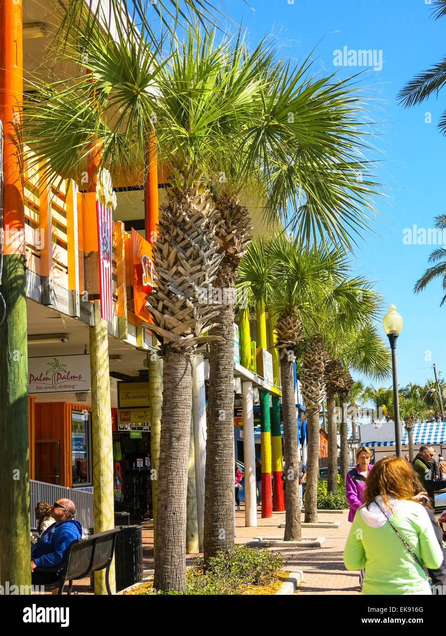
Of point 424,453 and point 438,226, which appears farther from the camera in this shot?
point 438,226

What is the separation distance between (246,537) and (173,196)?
1106 centimetres

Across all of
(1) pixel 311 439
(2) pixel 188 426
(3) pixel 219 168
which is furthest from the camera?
(1) pixel 311 439

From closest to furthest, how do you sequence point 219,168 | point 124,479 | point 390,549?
point 390,549 < point 219,168 < point 124,479

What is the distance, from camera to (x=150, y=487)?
23.4m

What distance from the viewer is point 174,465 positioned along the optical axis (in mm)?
7273

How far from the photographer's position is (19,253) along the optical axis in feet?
24.5

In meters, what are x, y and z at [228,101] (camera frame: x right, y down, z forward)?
(0.06, -2.54, 8.22)

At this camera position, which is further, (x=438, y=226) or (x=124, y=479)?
(x=438, y=226)

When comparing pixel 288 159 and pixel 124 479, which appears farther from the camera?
pixel 124 479

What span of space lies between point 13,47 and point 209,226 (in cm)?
294

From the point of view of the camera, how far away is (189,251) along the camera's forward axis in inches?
296

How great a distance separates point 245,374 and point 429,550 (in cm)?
1668

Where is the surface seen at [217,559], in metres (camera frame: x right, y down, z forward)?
(-0.07, 2.99, 8.69)

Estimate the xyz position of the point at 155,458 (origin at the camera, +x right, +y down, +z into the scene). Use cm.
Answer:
(-118, 248, 1234)

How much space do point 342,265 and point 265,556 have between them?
8396 mm

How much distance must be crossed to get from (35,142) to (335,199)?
11.7ft

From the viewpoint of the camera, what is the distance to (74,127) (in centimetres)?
777

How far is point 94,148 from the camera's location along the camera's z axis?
7.67 meters

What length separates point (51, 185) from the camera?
8.73 meters

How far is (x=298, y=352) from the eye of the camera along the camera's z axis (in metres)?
29.8

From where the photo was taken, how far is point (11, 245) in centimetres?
743
